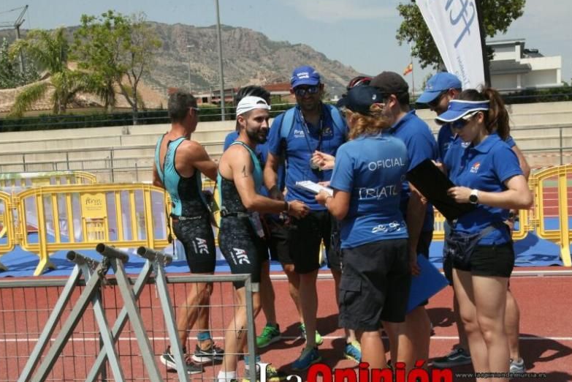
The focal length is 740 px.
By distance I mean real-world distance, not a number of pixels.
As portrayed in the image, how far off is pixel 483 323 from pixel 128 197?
7.40m

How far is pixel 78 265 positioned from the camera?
360cm

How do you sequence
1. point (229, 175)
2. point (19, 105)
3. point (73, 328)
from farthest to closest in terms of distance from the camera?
point (19, 105) > point (229, 175) > point (73, 328)

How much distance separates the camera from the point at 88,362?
245 inches

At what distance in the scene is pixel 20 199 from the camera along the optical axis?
1124cm

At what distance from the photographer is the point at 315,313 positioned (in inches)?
233

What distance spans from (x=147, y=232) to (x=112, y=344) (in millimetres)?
7366

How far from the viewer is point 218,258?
11.5m

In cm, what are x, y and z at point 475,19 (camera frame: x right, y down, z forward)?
(214, -194, 835)

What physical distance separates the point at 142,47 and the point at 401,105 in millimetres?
42745

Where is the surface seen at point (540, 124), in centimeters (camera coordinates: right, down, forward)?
(1002, -260, 2890)

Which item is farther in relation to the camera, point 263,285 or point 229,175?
point 263,285

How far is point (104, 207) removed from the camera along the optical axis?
11028mm

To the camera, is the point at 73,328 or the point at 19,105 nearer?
the point at 73,328

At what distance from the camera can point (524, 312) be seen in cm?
745

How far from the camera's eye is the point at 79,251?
1153cm

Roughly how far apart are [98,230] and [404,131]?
23.4 feet

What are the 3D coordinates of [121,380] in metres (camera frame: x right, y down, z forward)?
(-0.78, 0.90, 3.50)

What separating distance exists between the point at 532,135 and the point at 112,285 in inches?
1017

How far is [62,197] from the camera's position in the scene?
439 inches

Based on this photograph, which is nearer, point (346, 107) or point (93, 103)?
point (346, 107)

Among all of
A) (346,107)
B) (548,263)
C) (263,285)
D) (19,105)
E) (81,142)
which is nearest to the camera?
(346,107)

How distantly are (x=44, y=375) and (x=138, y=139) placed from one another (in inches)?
1172
